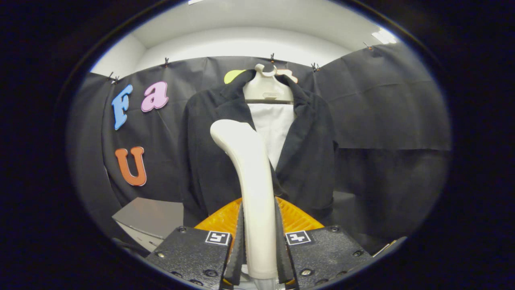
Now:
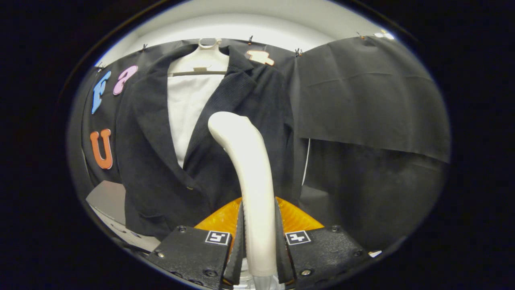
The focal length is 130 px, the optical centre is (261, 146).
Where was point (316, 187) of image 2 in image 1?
[344, 190]
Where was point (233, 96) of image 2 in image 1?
[306, 124]
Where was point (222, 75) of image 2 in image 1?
[291, 106]
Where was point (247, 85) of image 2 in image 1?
[311, 114]
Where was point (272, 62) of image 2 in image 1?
[296, 79]
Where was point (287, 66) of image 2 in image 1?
[308, 82]
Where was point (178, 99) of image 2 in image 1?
[261, 125]
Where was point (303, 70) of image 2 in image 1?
[323, 85]
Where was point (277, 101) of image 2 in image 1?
[327, 124]
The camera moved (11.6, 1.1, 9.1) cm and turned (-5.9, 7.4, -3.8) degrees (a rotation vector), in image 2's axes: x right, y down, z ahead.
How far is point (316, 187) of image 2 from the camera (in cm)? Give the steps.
In image 1: (344, 190)
Lens distortion: too large to triangulate
Depth ~ 77.6 cm
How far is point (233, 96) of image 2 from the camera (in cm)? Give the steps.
In image 1: (306, 124)
Lens distortion: too large to triangulate
Depth ~ 19.3 cm
